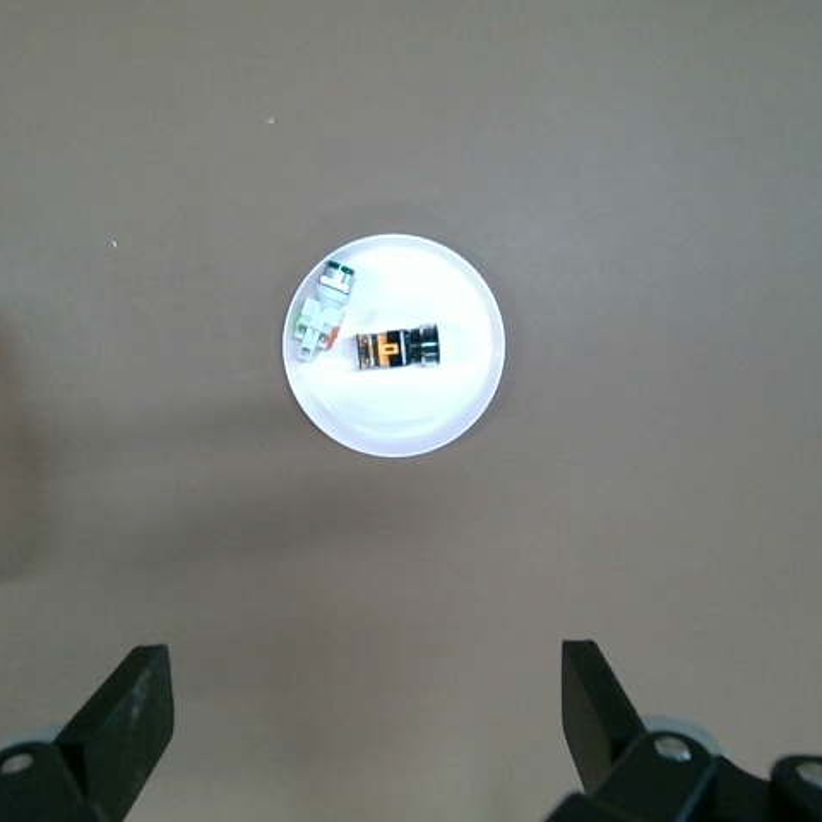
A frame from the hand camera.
How far are the fingers' ends from the plate at (384, 411) in millimetres?

approx. 416 millimetres

